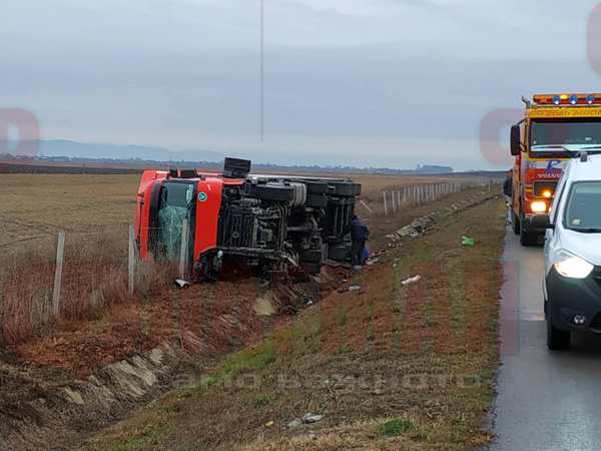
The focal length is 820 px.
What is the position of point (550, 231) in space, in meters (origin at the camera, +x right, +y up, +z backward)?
(2.99, -0.07, -9.81)

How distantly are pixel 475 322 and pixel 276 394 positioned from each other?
3.26 metres

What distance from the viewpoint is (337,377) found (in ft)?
27.2

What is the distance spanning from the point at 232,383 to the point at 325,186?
1017cm

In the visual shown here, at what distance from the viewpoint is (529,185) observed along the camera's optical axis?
19359 mm

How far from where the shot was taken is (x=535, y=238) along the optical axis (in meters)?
20.0

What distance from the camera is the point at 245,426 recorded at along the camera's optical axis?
290 inches

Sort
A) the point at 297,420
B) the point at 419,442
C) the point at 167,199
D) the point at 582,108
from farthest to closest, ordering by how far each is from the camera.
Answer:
the point at 582,108 > the point at 167,199 > the point at 297,420 > the point at 419,442

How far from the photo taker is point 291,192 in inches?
648

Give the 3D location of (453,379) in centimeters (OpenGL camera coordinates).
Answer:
(143, -144, -768)

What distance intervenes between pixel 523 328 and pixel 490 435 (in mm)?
4303

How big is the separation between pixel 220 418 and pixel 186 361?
3.83 meters

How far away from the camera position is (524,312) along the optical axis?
36.6 feet

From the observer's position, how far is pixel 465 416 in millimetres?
6504

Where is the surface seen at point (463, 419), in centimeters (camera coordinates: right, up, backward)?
(127, -152, -641)

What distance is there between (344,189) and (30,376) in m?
12.3

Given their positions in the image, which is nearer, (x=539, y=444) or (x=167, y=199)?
(x=539, y=444)

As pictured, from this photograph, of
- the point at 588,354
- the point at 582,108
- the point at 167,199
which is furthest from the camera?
the point at 582,108

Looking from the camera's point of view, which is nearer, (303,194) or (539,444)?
(539,444)

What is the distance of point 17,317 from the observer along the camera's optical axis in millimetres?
10281

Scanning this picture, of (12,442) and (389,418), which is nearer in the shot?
(389,418)

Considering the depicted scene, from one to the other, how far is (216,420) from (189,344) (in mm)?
4357

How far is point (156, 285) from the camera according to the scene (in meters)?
14.5
